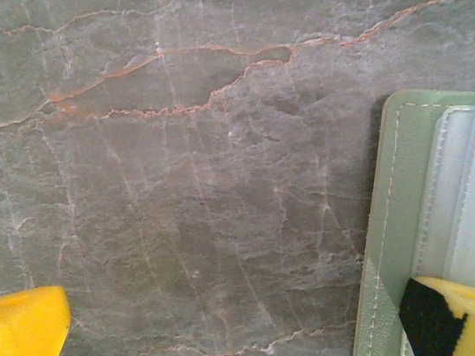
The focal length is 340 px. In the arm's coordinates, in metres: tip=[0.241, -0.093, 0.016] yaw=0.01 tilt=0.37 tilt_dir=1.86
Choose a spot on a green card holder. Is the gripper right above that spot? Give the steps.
Green card holder: at (413, 115)
Where the gripper would land: (238, 279)
Offset right in the picture ≈ 0.046 m
Offset up in the picture ≈ 0.048 m
Picture right, in the arm's axes = (cos(yaw), sin(yaw)) = (cos(0.01), sin(0.01)) = (1.000, 0.010)
Picture up, in the arm's axes = (-sin(yaw), cos(yaw)) = (-0.010, 1.000)
Move = offset right × picture right + offset up × picture up = 0.046 × (1.000, 0.010) + 0.048 × (-0.010, 1.000) = (0.046, 0.048) m
Target = tip + move = (0.241, -0.093) + (0.046, 0.048) = (0.287, -0.045) m
Length of the move = √(0.046² + 0.048²) = 0.066 m
Lined up (within 0.02 m)? 0.066 ≥ 0.02, so no
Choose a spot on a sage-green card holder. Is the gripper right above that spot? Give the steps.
Sage-green card holder: at (442, 138)
Where the gripper would land: (238, 279)
Offset right in the picture ≈ 0.052 m
Offset up in the picture ≈ 0.041 m
Picture right, in the arm's axes = (cos(yaw), sin(yaw)) = (cos(0.01), sin(0.01)) = (1.000, 0.010)
Picture up, in the arm's axes = (-sin(yaw), cos(yaw)) = (-0.010, 1.000)
Move = offset right × picture right + offset up × picture up = 0.052 × (1.000, 0.010) + 0.041 × (-0.010, 1.000) = (0.052, 0.042) m
Target = tip + move = (0.241, -0.093) + (0.052, 0.042) = (0.293, -0.051) m
Length of the move = √(0.052² + 0.042²) = 0.067 m
Lined up (within 0.02 m)? 0.067 ≥ 0.02, so no
